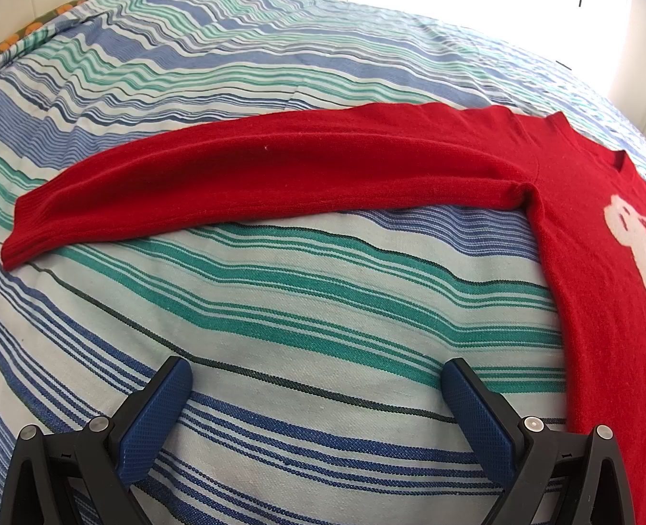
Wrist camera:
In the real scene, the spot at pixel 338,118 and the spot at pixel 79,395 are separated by 20.9cm, point to point.
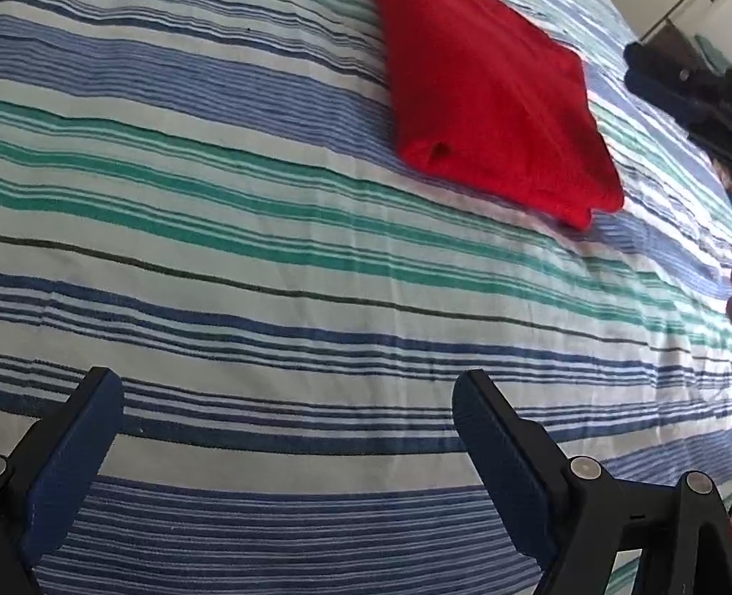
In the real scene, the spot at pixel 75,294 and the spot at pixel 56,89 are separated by 10.6cm, point to point.
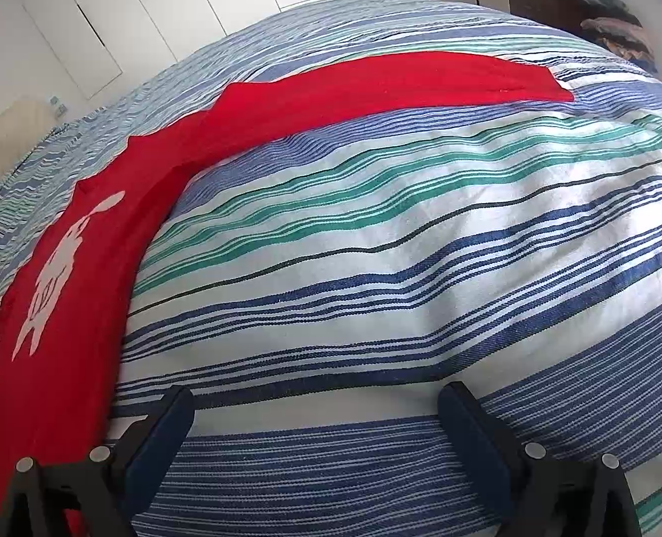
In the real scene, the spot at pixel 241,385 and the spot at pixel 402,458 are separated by 6.1cm, point to point.
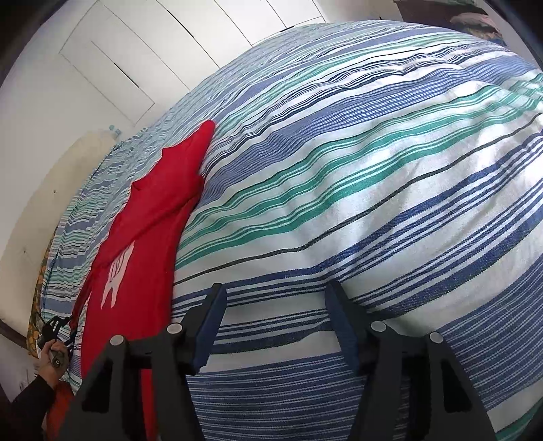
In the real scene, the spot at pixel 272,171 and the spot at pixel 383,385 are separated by 14.5cm, point to point.
